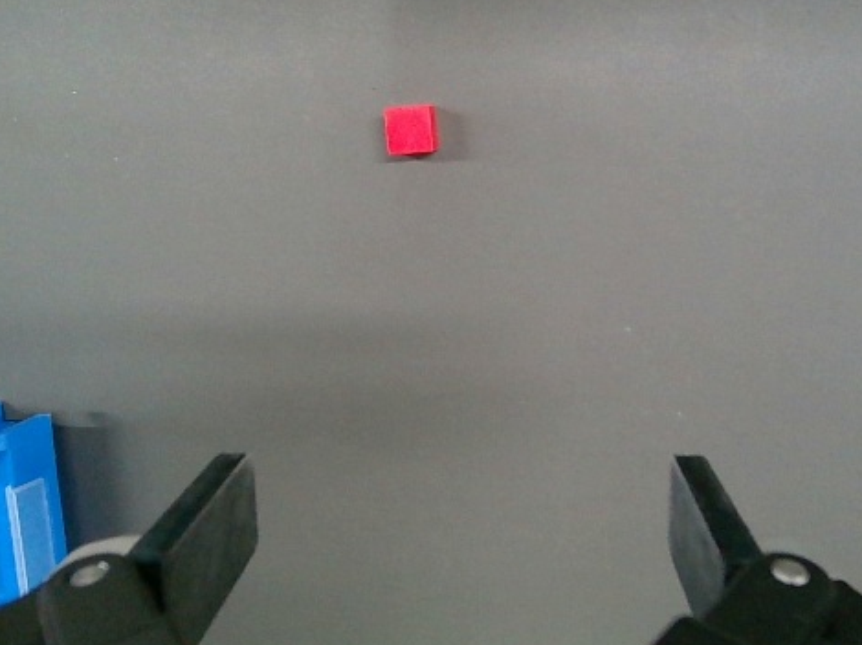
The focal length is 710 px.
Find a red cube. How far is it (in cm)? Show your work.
Pixel: (409, 131)
Edge pixels: (384, 131), (439, 131)
Size in pixels = 439 - 384 = 55 px
Actual size ≈ 4.4 cm
Depth = focal length × actual size / size in pixels = 710 × 4.4 / 55 = 56.8 cm
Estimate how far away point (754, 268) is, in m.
0.597
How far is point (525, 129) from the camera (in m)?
0.588
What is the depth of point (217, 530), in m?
0.133
